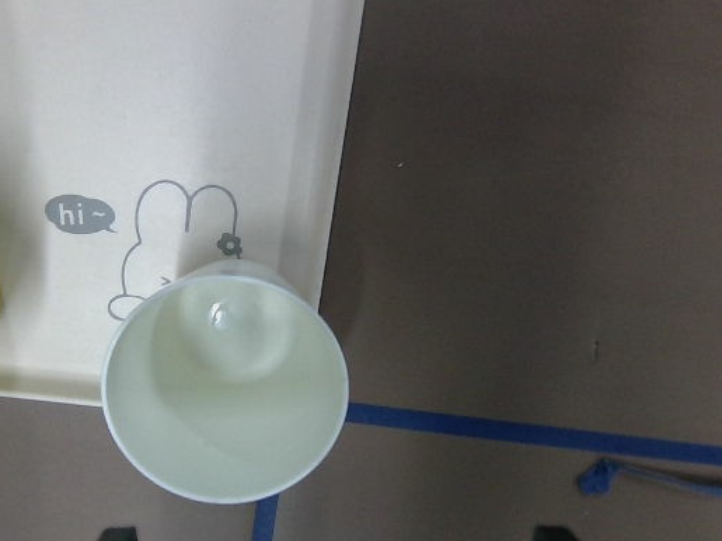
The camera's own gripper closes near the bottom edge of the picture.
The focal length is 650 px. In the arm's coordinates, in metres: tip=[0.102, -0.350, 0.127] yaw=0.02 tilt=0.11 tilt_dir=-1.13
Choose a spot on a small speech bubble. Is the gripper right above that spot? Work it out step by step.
Small speech bubble: at (77, 213)
Going straight down, the gripper lands at: (323, 451)
Offset right in the picture ≈ -0.095 m
Offset up in the picture ≈ 0.073 m
Picture right, in the arm's axes = (cos(yaw), sin(yaw)) = (cos(0.02), sin(0.02)) = (1.000, 0.020)
Picture up, in the arm's axes = (-sin(yaw), cos(yaw)) = (-0.020, 1.000)
Move = offset right × picture right + offset up × picture up = -0.095 × (1.000, 0.020) + 0.073 × (-0.020, 1.000) = (-0.096, 0.071) m
Target = tip + move = (0.102, -0.350) + (-0.096, 0.071) = (0.006, -0.279) m
Length of the move = √((-0.096)² + 0.071²) = 0.119 m
Lined up (within 0.02 m)? 0.119 ≥ 0.02, so no
